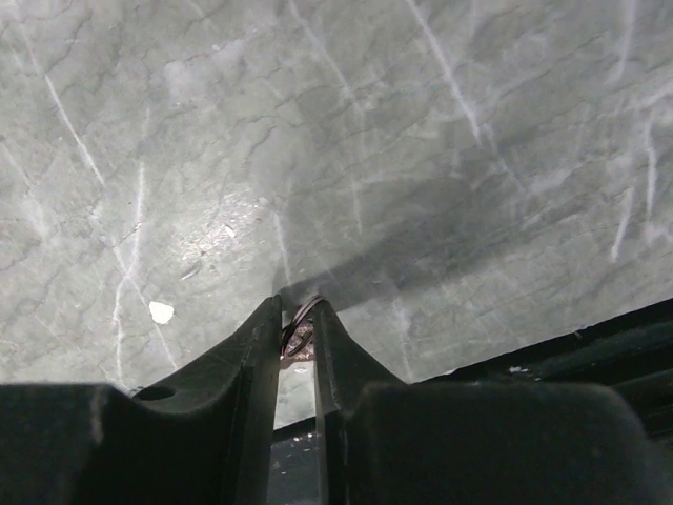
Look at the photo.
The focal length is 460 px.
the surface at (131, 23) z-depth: 10.7 centimeters.
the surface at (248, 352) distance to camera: 9.5 centimeters.
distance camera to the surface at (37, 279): 15.0 centimeters.
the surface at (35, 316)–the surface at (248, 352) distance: 11.2 centimeters.
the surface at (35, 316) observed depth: 16.0 centimeters.
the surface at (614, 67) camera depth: 11.1 centimeters.
